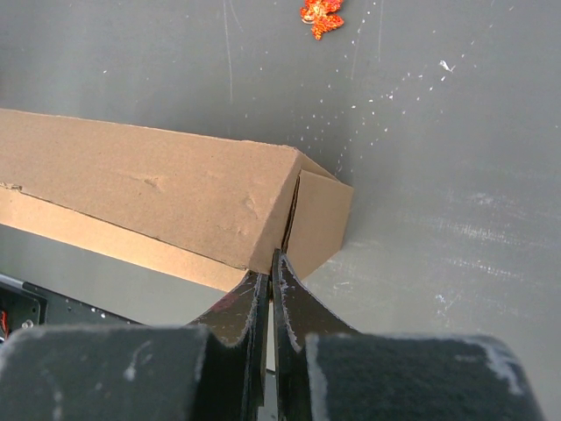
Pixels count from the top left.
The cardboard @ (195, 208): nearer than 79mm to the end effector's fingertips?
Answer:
Yes.
